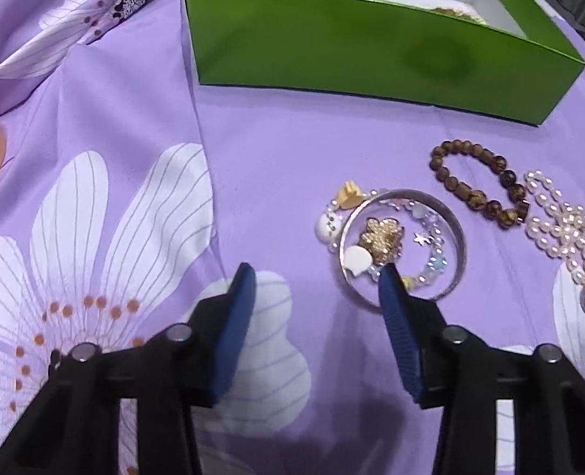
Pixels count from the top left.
Prompt: Measure the spot at pixel (580, 57) to the spot at pixel (459, 220), straight line. (in m) Digits only.
Response: 0.162

Prompt: the depth at the spot at pixel (459, 220) (m)? Digits only.
Response: 0.172

Prompt: For this image, determine the depth of the spot at pixel (109, 182). (in m) Digits only.
Response: 0.167

Prompt: From where this photo was taken, how far away is the spot at pixel (351, 68) (m)? Digits only.
Response: 0.182

Prompt: Find out if the spot at pixel (286, 217) is farther than 0.2 m from the camera
Response: Nope

Prompt: Where along the depth axis is the spot at pixel (197, 11), counting from the camera (m)? Digits only.
Response: 0.146

